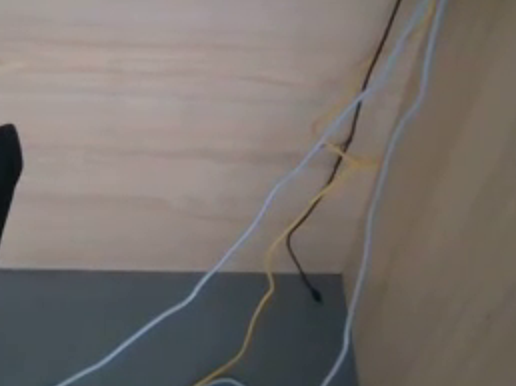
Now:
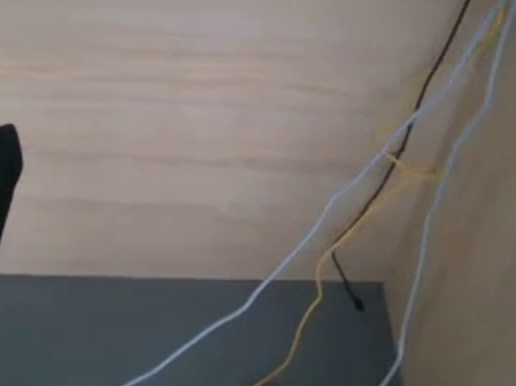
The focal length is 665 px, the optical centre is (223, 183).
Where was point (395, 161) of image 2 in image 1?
[341, 153]
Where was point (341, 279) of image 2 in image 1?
[297, 271]
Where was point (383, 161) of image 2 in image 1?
[325, 151]
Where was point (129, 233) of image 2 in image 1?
[84, 224]
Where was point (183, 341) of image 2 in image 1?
[138, 331]
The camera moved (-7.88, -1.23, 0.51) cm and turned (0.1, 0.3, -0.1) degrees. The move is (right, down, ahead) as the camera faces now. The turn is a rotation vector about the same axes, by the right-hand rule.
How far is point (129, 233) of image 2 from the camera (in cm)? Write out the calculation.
In image 1: (84, 224)
Lens distortion: small
Without the rotation = (84, 224) rotated by (-0.1, -0.3, 0.1) degrees = (80, 225)
Disparity in x = 80 - 129 = -49 px
Pixels from centre = 80 - 223 = -143 px
Depth = (focal length · move right - pixels from centre · move ahead) / disparity = (665 · (-7.88) - (-143) · 0.51) / (-49) = (-5240.2 - (-72.93)) / (-49) = -5167.27 / (-49) = 105.5 cm
